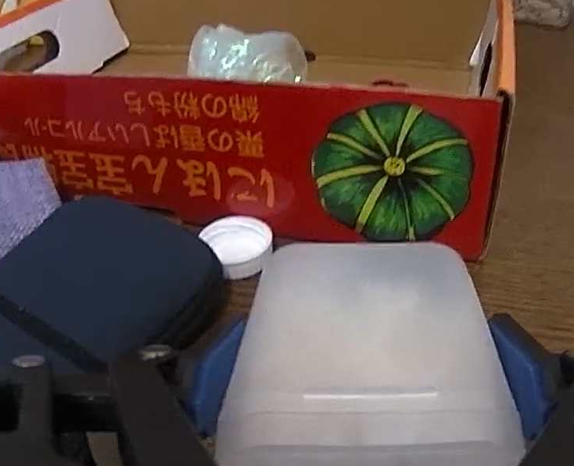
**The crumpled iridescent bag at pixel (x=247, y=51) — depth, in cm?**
28 centimeters

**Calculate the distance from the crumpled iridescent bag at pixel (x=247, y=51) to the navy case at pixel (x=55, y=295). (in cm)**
16 centimeters

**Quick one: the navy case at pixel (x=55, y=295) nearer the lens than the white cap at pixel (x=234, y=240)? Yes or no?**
yes

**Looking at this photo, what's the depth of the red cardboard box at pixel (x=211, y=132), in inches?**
9 inches

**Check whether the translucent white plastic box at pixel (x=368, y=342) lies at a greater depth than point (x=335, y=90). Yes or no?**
no

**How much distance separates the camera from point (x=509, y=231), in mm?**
236 millimeters

